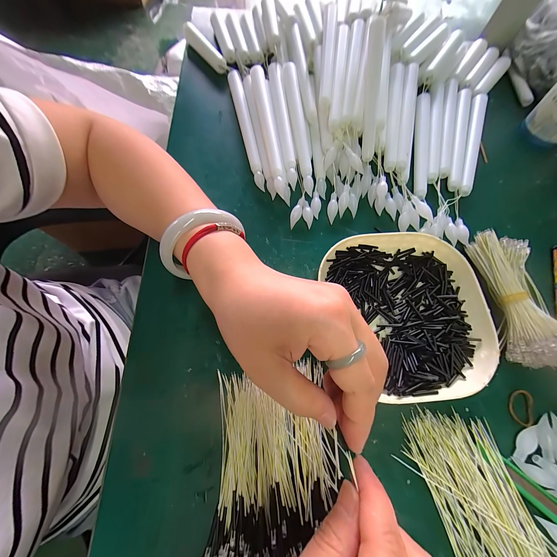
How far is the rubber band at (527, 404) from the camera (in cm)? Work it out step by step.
Edge pixels: (522, 389), (522, 427)
Actual size ≈ 3.0 cm
Apparent size = 427 - 389 = 38 px
Focal length ≈ 240 px
Distance from the camera = focal length × actual size / apparent size = 240 × 3.0 / 38 = 18.9 cm
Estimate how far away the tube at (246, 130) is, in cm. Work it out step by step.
Edge pixels: (231, 70), (262, 190)
Actual size ≈ 14.6 cm
Apparent size = √((262 - 231)² + (190 - 70)²) = 124 px
Distance from the camera = focal length × actual size / apparent size = 240 × 14.6 / 124 = 28.3 cm
